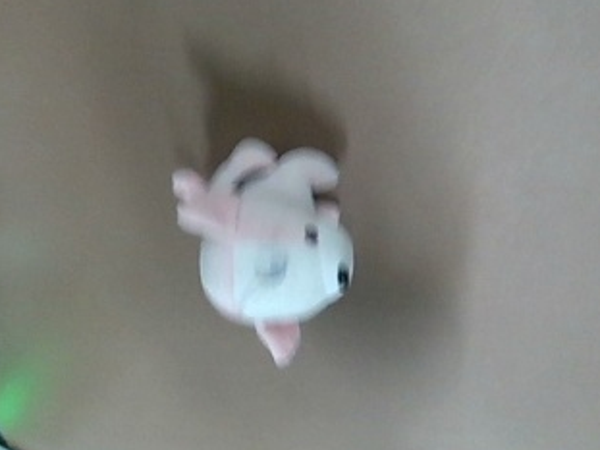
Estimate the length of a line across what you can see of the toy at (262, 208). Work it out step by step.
Real span ~ 15.4 cm
Edges: (239, 146), (304, 320)
Span in the image = sqrt((304 - 239)**2 + (320 - 146)**2) = 186 px
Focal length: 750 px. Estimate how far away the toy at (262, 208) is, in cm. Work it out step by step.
Depth = focal length * real span / span in the image = 750 * 15.4 / 186 = 62.1 cm
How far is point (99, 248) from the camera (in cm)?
74.4
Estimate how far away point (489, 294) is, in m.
0.71
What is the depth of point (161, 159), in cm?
66.7
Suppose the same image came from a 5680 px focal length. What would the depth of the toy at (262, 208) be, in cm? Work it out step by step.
Depth = focal length * real span / span in the image = 5680 * 15.4 / 186 = 470.3 cm
